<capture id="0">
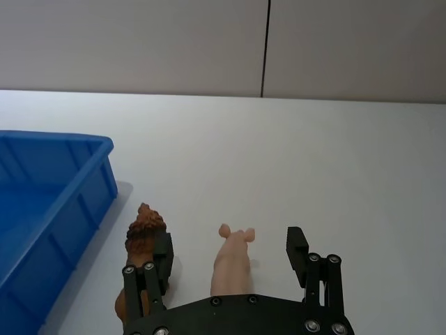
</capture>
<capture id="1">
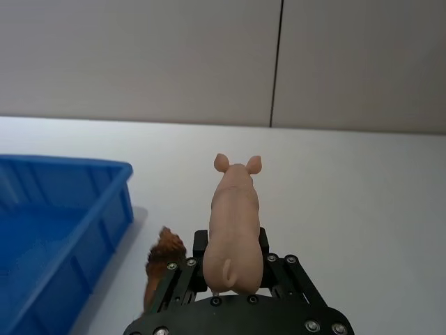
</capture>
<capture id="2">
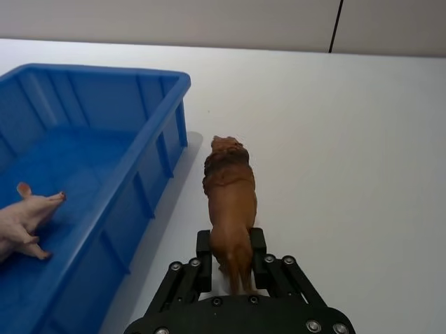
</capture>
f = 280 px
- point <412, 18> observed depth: 43.2 cm.
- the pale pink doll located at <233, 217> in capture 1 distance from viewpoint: 14.9 cm.
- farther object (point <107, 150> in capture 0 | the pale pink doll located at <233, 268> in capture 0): Point <107, 150> in capture 0.
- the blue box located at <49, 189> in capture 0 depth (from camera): 33.6 cm.
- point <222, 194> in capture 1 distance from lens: 16.4 cm.
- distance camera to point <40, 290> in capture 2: 11.3 cm.
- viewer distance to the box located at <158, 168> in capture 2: 22.2 cm.
